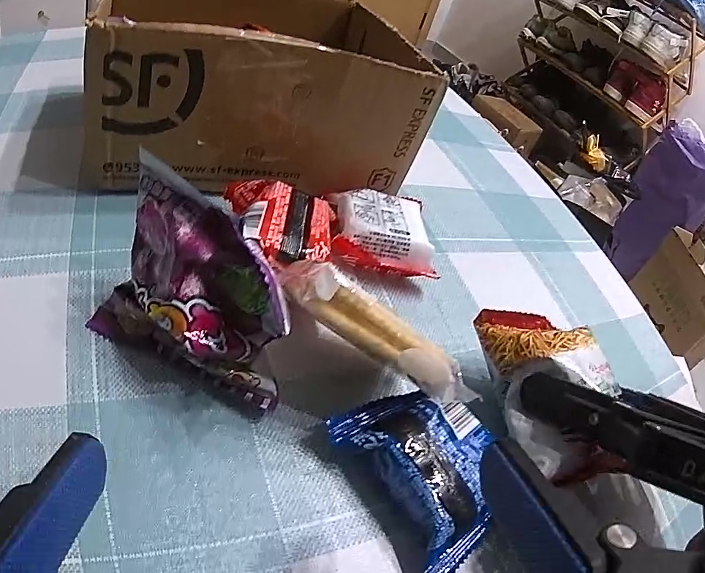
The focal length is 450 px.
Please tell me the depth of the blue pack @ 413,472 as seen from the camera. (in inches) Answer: About 7.3 in
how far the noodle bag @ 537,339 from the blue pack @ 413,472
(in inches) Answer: About 4.0 in
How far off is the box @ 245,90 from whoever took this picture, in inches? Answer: About 10.0 in
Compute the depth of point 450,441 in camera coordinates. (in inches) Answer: About 7.8 in
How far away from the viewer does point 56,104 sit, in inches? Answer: About 13.4 in
